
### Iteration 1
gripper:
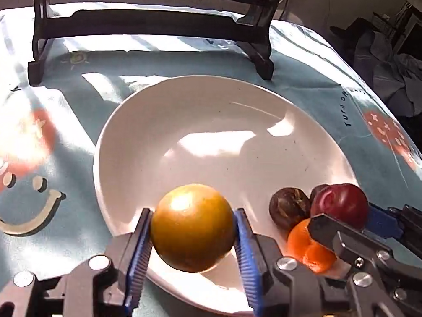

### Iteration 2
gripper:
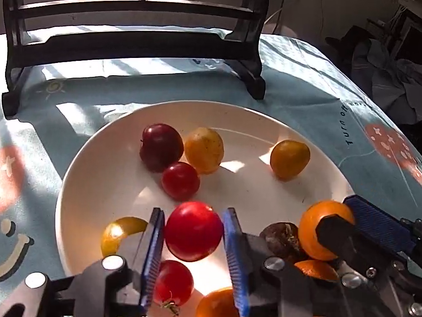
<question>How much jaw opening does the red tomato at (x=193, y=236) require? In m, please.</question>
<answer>roughly 0.028 m</answer>
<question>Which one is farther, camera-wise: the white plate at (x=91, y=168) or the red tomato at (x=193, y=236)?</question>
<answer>the white plate</answer>
